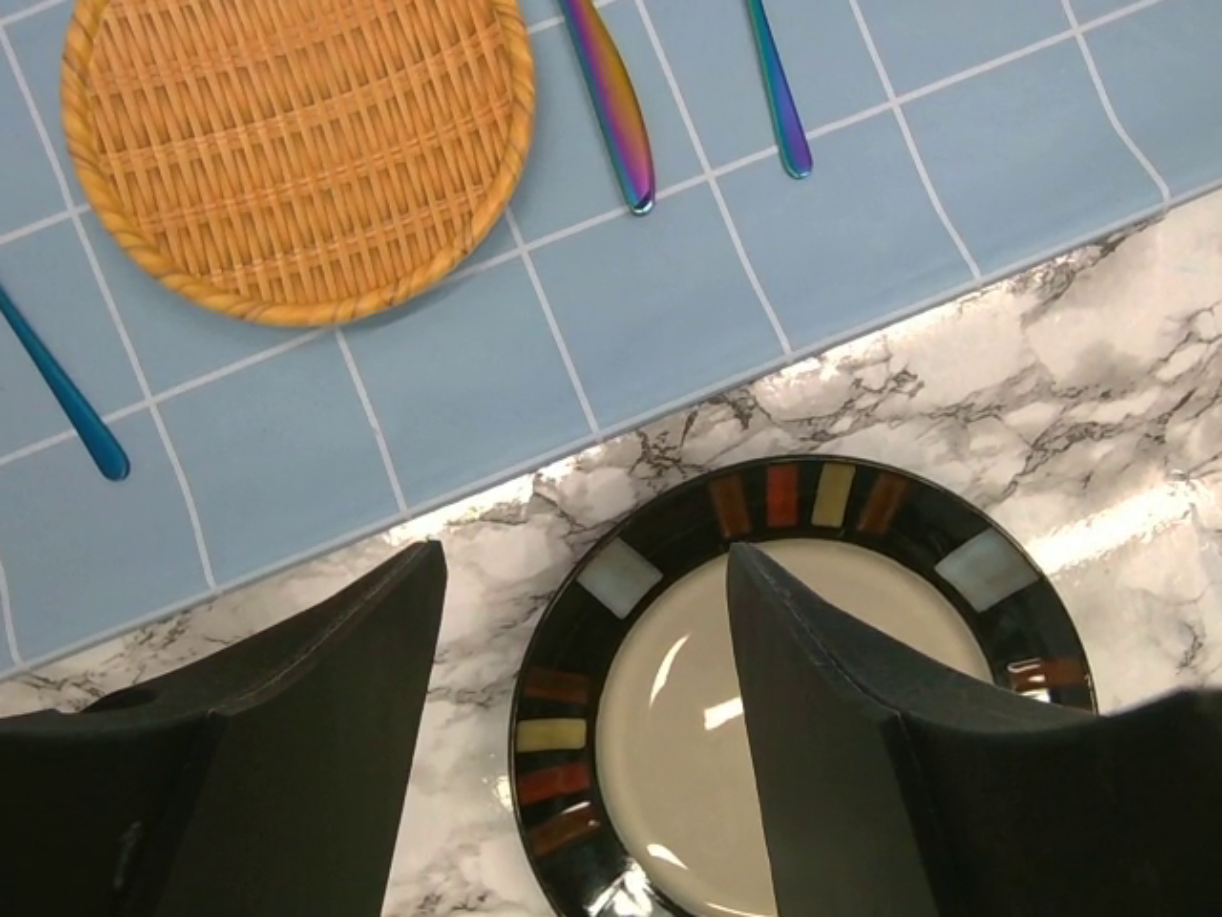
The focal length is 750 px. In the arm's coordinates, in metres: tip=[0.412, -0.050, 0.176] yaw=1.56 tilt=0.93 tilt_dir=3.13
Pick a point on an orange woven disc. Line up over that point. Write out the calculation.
Orange woven disc: at (298, 161)
Spot straight below the gripper: (599, 536)
Offset right in the picture ≈ -0.119 m
Offset up in the picture ≈ 0.148 m
Picture right, in the arm's axes = (cos(yaw), sin(yaw)) = (cos(1.56), sin(1.56)) = (0.011, 1.000)
Picture up, in the arm's axes = (-sin(yaw), cos(yaw)) = (-1.000, 0.011)
Move = offset right × picture right + offset up × picture up = -0.119 × (0.011, 1.000) + 0.148 × (-1.000, 0.011) = (-0.149, -0.117) m
New position = tip + move = (0.412, -0.050) + (-0.149, -0.117) = (0.263, -0.167) m
Distance to move = √((-0.149)² + (-0.117)²) = 0.189 m
Lined up before the move (within 0.02 m)? 0.189 ≥ 0.02, so no
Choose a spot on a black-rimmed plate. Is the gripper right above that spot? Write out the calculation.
Black-rimmed plate: at (631, 759)
Spot straight below the gripper: (599, 536)
Offset right in the picture ≈ 0.012 m
Offset up in the picture ≈ -0.088 m
Picture right, in the arm's axes = (cos(yaw), sin(yaw)) = (cos(1.56), sin(1.56)) = (0.011, 1.000)
Picture up, in the arm's axes = (-sin(yaw), cos(yaw)) = (-1.000, 0.011)
Move = offset right × picture right + offset up × picture up = 0.012 × (0.011, 1.000) + (-0.088) × (-1.000, 0.011) = (0.088, 0.011) m
New position = tip + move = (0.412, -0.050) + (0.088, 0.011) = (0.500, -0.039) m
Distance to move = √(0.088² + 0.011²) = 0.089 m
Lined up (within 0.02 m)? 0.089 ≥ 0.02, so no
